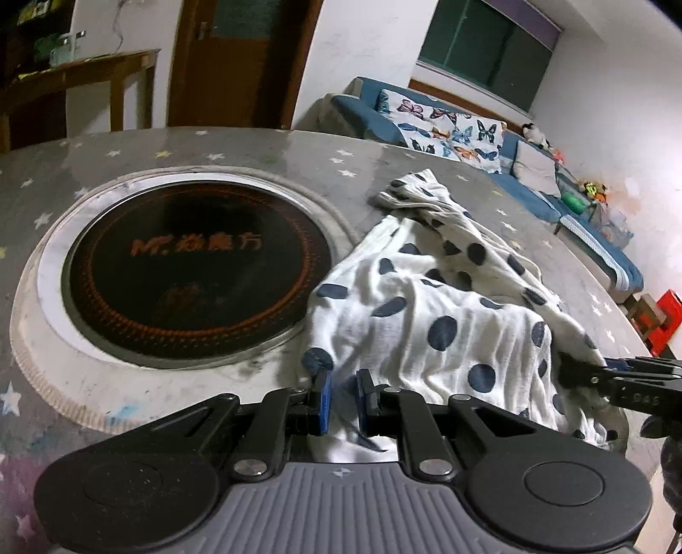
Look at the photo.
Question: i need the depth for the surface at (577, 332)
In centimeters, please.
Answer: About 19.3 centimeters.

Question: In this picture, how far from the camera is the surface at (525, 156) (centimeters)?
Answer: About 229.7 centimeters.

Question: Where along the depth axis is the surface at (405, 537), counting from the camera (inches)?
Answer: About 1.7 inches.

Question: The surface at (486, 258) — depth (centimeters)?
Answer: About 24.9 centimeters.

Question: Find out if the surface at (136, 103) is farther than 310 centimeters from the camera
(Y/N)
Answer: N.

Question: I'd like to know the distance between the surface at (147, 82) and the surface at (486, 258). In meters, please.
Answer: About 2.206 meters.

